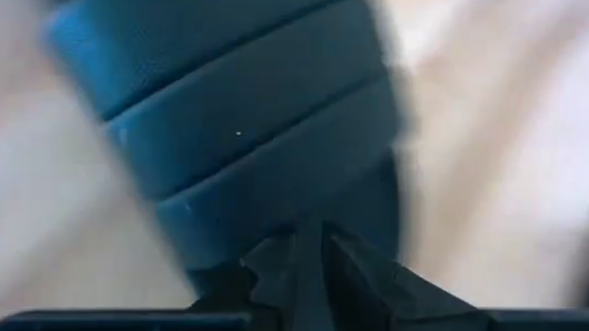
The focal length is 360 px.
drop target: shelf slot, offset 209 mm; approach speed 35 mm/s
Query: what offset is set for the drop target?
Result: 209 mm
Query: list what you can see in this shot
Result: dark blue segmented object, pale blurry surface, black gripper
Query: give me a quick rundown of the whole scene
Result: A dark blue object with grooves across it fills the upper middle, close to the camera and running down toward the black gripper at the bottom. Behind it is a pale cream and beige background with soft streaks. The picture is quite blurry, so it's hard to say exactly what the blue object is.
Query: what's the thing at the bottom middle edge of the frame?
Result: the gripper's dark jaws
Query: hey which is further back, the point located at x=250, y=180 or the point at x=389, y=234
Reply in plain English.
Result: The point at x=389, y=234 is further.
